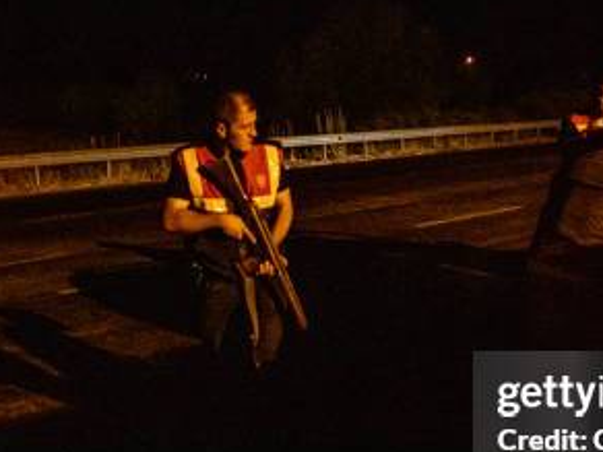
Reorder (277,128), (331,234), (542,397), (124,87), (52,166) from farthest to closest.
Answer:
(124,87) → (277,128) → (52,166) → (331,234) → (542,397)

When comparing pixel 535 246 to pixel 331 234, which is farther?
pixel 331 234

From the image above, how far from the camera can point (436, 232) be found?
14821 mm

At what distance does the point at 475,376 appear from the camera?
7.00 metres

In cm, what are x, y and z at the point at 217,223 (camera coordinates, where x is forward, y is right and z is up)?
(576, -39, 1)

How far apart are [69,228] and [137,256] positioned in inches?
123

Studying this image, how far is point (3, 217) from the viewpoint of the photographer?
1777 cm

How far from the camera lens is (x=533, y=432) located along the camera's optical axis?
5.93 metres

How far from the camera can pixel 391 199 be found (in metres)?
18.9

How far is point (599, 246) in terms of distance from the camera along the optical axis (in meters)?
5.62

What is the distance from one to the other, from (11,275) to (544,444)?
7.42 meters

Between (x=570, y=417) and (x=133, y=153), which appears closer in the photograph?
(x=570, y=417)

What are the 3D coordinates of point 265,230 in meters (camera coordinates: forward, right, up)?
(5.80, -0.17, -0.02)

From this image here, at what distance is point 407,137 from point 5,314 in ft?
73.2

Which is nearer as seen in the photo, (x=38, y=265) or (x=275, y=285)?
(x=275, y=285)

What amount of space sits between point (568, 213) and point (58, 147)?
1316 inches

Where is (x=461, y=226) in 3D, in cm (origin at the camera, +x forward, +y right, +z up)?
(1534, 202, 0)

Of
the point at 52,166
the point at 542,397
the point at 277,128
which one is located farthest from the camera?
the point at 277,128

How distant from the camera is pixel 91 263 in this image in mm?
12942

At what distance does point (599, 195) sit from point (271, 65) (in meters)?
42.2

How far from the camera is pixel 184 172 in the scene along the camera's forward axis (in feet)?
19.3

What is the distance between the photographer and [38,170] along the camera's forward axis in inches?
926

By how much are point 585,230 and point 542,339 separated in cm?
55
